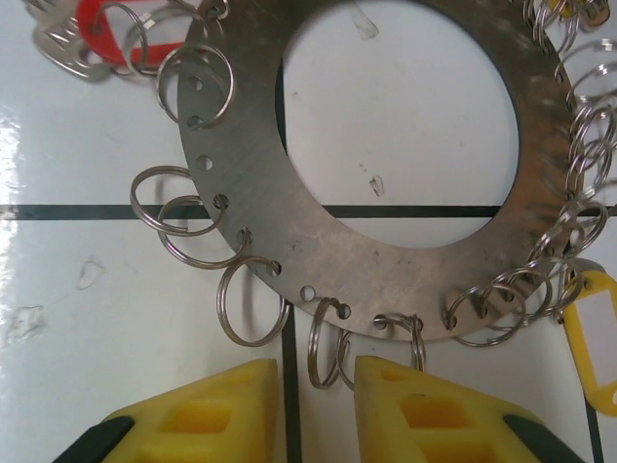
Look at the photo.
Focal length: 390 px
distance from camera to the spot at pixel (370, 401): 2.8 in.
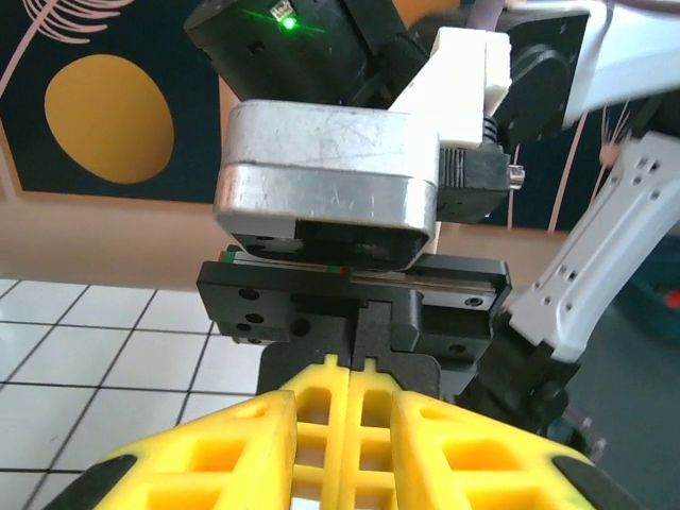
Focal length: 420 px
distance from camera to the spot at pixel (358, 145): 3.0 in.
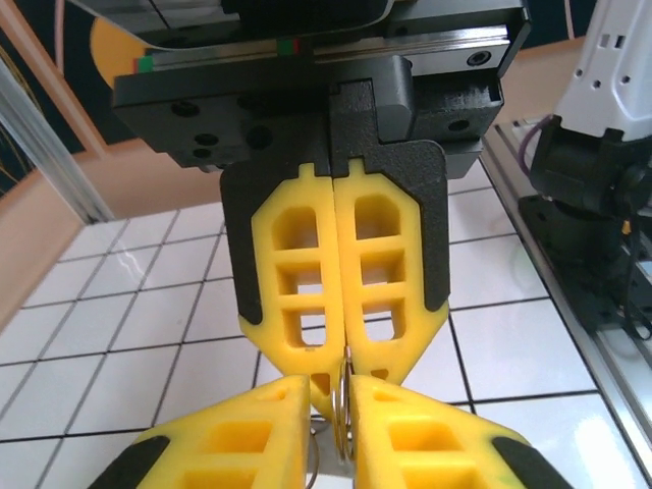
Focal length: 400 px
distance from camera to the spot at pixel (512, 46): 4.0 in.
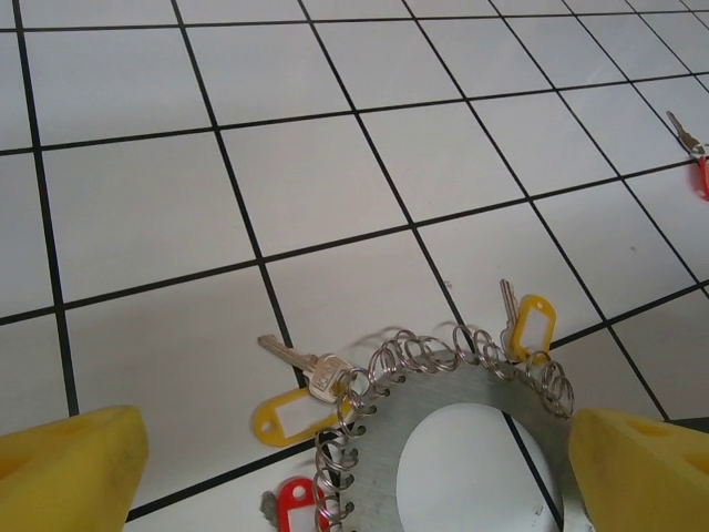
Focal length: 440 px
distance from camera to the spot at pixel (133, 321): 8.4 in.
